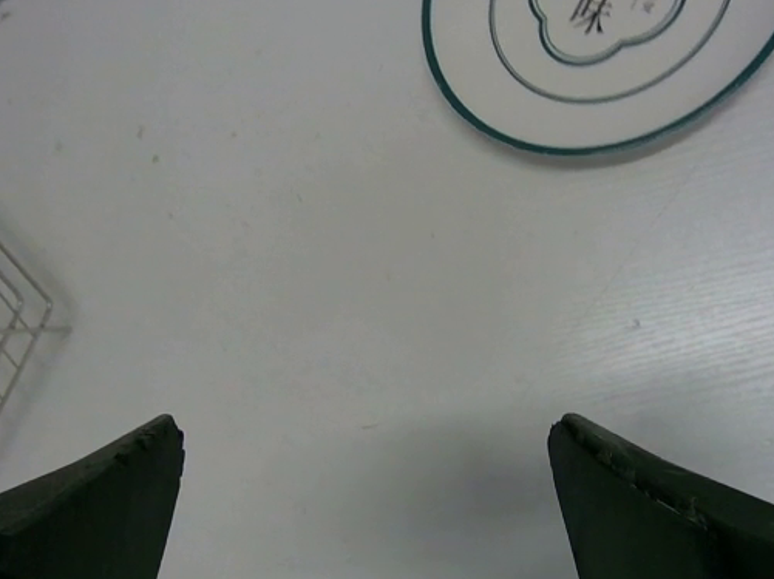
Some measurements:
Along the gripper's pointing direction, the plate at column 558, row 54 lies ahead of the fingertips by 9 inches.
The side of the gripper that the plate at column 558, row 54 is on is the right.
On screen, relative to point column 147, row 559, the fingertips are higher.
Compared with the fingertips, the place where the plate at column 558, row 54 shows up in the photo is higher.
